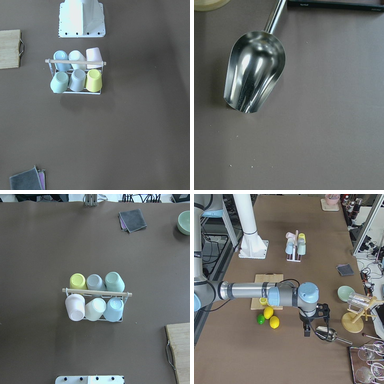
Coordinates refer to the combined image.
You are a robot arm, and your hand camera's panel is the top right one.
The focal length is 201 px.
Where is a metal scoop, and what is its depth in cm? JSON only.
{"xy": [254, 72], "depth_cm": 36.5}
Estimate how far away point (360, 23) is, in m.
0.41
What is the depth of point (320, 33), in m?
0.40
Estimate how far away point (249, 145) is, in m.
0.38
